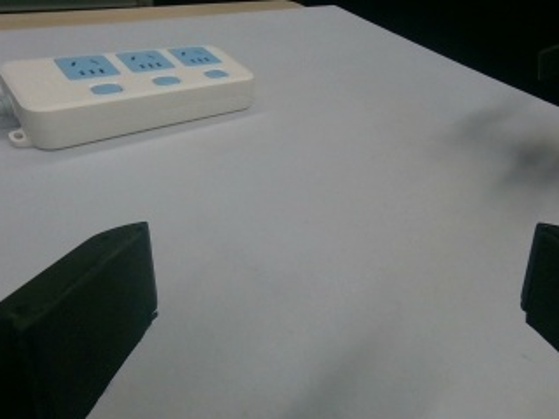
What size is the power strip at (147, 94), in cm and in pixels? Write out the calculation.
True size ≈ 16.3 cm
Opposite edges: (15, 106), (252, 86)
Size in the image = √((252 − 15)² + (106 − 86)²) = 238 px
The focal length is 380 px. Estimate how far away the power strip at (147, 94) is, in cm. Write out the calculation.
Depth = focal length × true size / size in the image = 380 × 16.3 / 238 = 26.0 cm
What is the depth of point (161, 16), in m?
0.452
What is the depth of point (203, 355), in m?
0.166
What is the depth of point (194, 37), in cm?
42.0
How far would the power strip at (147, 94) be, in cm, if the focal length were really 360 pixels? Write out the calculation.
Depth = focal length × true size / size in the image = 360 × 16.3 / 238 = 24.7 cm
